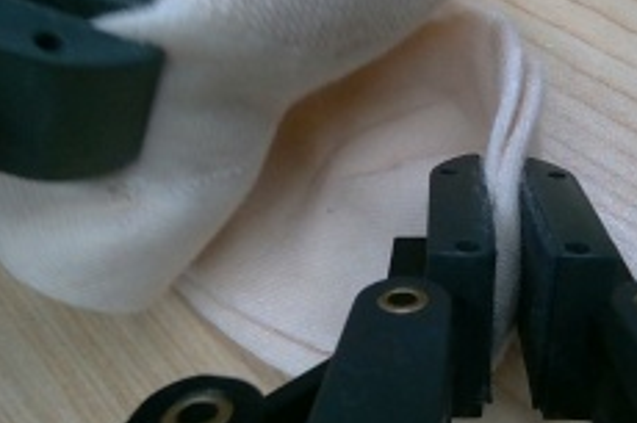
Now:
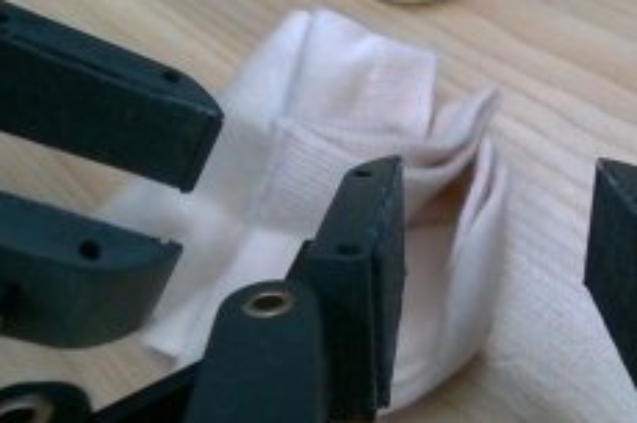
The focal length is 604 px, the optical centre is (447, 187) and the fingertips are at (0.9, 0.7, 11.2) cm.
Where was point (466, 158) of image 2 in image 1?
[492, 73]
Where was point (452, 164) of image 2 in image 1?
[478, 77]
